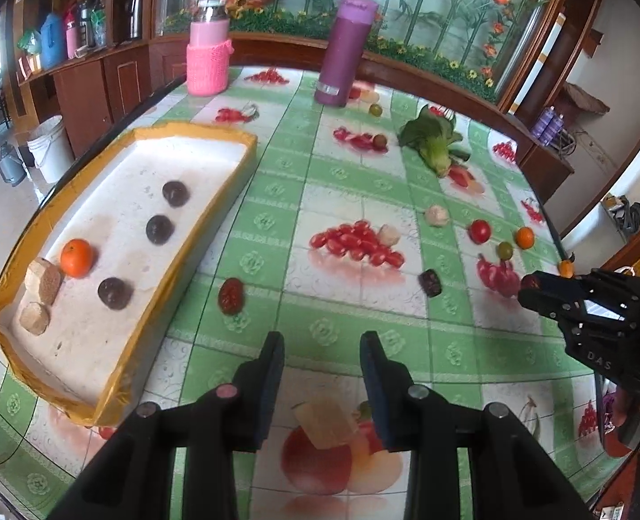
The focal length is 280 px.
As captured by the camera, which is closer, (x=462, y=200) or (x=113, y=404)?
(x=113, y=404)

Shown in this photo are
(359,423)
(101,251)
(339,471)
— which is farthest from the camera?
(101,251)

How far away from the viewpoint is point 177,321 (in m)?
0.186

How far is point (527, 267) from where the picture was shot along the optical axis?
1.058 ft

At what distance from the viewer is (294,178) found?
303 mm

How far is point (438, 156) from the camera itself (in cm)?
36.8

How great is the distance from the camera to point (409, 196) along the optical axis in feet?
1.093

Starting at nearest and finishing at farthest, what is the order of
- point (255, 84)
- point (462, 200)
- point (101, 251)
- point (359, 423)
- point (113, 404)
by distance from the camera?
point (113, 404) → point (359, 423) → point (101, 251) → point (462, 200) → point (255, 84)

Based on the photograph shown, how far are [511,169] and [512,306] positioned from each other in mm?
414

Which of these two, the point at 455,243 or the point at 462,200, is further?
the point at 462,200

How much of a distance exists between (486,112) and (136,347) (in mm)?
1532

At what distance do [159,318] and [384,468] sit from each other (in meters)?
0.190

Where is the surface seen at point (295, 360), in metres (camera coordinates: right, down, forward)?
(-0.018, 0.073, 0.191)

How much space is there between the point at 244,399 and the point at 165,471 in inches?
1.35

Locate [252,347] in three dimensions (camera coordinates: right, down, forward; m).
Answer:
(-0.050, 0.064, 0.190)

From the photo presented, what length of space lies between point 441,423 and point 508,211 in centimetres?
46.5

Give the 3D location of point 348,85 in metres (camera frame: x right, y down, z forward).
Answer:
(0.050, -0.311, 0.417)

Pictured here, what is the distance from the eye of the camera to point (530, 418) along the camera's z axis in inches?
7.42

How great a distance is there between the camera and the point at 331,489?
0.139m

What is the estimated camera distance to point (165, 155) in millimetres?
285

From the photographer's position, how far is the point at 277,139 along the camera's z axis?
34.5cm

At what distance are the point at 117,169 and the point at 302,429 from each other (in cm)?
34.4

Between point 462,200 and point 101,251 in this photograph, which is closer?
point 101,251
